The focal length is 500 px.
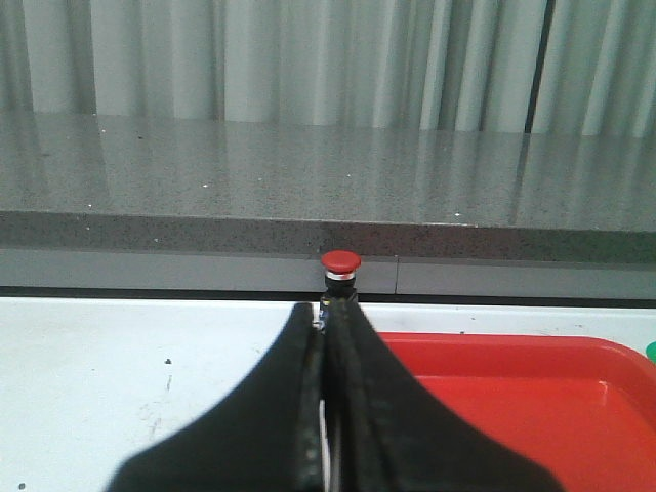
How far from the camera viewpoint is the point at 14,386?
40.3 centimetres

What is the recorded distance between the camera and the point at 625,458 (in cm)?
35.3

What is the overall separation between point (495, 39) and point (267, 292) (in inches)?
33.23

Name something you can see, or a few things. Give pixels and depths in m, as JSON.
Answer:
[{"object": "red button", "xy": [340, 268], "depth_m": 0.468}]

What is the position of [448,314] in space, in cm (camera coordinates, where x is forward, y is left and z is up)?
(54.4, -12.9, -9.8)

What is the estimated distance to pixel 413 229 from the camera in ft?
1.74

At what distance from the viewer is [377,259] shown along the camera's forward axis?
1.809 ft

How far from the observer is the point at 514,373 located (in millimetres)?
436

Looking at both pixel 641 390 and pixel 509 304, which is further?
pixel 509 304

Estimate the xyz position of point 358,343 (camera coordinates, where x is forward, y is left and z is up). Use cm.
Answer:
(9.7, -0.6, -2.3)

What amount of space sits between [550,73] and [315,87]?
52.0cm

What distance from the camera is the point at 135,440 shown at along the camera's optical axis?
1.162 feet

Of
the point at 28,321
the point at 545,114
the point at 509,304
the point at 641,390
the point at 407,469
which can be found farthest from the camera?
the point at 545,114

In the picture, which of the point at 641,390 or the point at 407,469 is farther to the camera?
the point at 641,390

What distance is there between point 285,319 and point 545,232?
0.29 m

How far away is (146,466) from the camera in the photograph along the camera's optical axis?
0.186 ft

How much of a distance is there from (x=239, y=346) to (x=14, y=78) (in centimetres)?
94.4

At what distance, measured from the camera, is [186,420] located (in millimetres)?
375
